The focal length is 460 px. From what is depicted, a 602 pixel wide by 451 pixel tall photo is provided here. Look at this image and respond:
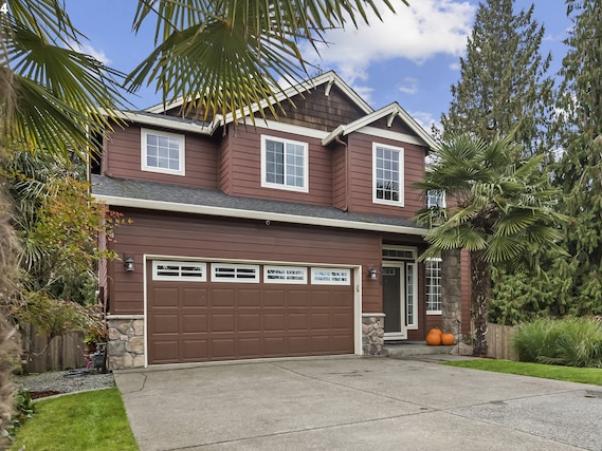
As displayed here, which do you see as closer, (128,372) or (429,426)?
(429,426)

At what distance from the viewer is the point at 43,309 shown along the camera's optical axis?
6623 millimetres

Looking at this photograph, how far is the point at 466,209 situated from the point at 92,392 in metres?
8.34

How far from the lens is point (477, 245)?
404 inches

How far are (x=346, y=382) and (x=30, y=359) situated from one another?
6.95 m

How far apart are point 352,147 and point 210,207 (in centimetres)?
465

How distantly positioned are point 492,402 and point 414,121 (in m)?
8.87

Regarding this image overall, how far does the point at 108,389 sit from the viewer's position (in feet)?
22.6

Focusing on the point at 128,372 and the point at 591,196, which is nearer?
the point at 128,372

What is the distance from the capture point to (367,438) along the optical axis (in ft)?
14.2

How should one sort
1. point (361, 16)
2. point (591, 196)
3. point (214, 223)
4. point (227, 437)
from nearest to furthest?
point (361, 16) → point (227, 437) → point (214, 223) → point (591, 196)

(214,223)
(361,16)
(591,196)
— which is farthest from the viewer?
(591,196)

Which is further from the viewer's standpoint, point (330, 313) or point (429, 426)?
point (330, 313)

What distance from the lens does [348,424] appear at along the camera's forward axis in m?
4.83

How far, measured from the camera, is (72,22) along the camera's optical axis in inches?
126

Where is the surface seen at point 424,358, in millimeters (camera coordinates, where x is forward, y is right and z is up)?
(10704, 2871, -3093)

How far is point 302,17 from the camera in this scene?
2752mm

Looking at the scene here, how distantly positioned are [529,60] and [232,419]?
25174mm

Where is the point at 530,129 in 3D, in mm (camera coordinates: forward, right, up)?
(20309, 10092, 4233)

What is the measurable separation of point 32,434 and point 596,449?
534 centimetres

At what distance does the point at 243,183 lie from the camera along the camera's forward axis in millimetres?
11609

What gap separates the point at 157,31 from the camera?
350 cm

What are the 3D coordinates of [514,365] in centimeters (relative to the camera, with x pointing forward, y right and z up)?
(902, 417, -275)
